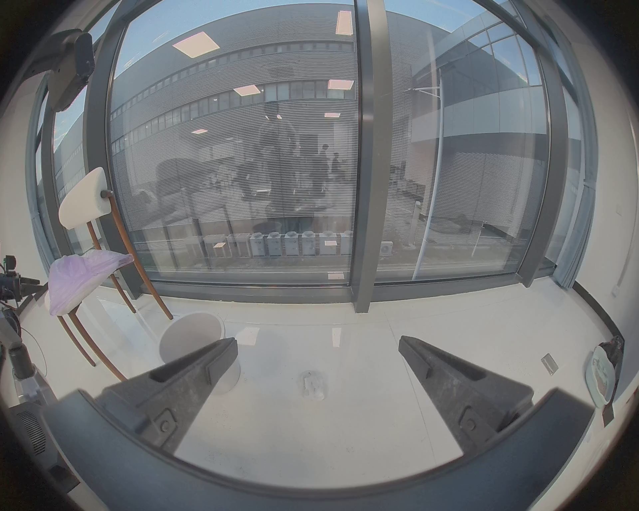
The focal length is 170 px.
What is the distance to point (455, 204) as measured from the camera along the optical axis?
0.750 m

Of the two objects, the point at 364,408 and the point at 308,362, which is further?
the point at 308,362

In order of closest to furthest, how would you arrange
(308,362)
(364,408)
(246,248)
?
(364,408) < (308,362) < (246,248)

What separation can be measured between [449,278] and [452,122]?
2.892 feet

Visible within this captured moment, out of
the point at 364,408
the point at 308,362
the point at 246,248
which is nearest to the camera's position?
the point at 364,408

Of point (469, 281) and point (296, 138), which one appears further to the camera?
point (469, 281)

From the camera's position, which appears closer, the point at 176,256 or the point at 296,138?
the point at 296,138

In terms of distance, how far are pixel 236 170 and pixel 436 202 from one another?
3.137 ft

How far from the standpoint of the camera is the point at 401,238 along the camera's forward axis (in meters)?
0.830

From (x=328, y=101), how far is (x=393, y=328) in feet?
3.241

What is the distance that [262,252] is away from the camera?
0.834 metres

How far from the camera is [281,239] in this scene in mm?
803

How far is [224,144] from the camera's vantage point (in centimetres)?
59.8

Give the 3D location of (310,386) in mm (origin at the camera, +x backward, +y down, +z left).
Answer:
(-506, 443, 28)

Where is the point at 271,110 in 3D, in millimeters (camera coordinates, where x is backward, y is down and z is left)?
(-545, -576, 186)

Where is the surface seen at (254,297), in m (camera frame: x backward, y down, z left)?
(-0.855, 0.212, 0.334)

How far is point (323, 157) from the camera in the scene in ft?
2.095

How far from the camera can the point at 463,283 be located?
892mm

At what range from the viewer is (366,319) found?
0.768 meters

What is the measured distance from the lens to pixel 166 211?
2.350 feet

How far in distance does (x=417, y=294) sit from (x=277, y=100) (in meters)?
1.153

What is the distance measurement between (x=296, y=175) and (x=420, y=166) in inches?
22.17

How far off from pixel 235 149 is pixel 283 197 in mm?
297
